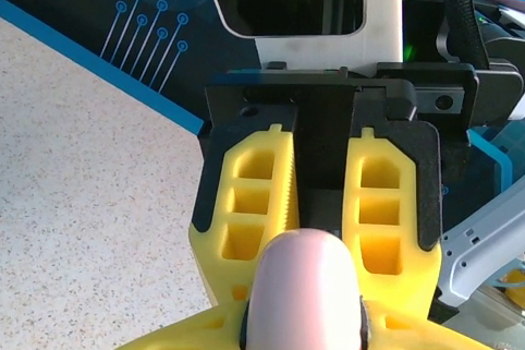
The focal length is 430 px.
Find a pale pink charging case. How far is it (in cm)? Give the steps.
Position in the image: (304, 334)
Endpoints: (246, 330), (366, 330)
Size in pixels = 366 - 246 = 120 px
Physical size ~ 2.0 cm
Depth = focal length * physical size / size in pixels = 430 * 2.0 / 120 = 7.2 cm
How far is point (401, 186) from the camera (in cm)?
11.6
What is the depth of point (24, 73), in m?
0.56
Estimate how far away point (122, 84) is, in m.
0.69
